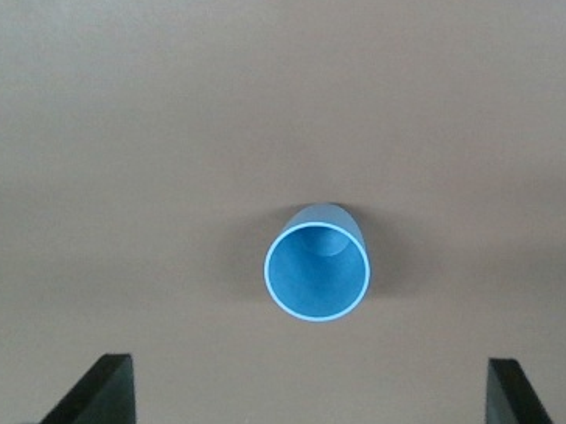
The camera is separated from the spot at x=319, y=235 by 54.9cm.
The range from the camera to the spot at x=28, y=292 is 60.4cm.
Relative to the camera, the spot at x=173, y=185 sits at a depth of 55.6cm.
